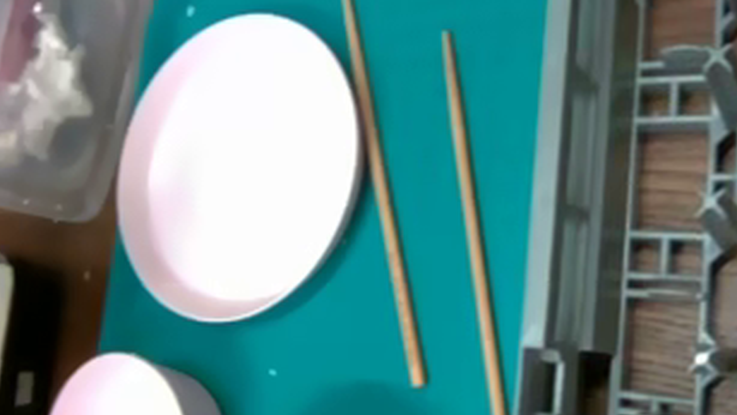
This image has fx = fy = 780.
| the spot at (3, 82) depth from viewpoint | 19.0 inches. |
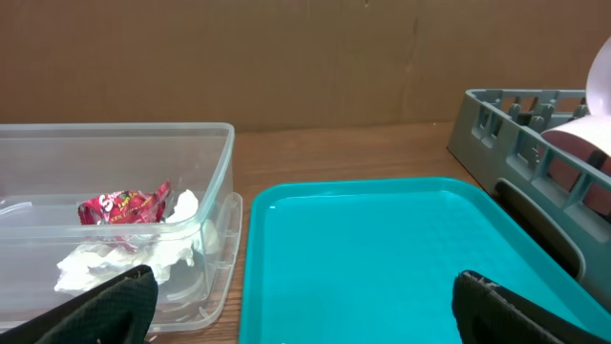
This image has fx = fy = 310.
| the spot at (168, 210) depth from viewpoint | 14.0 inches. |
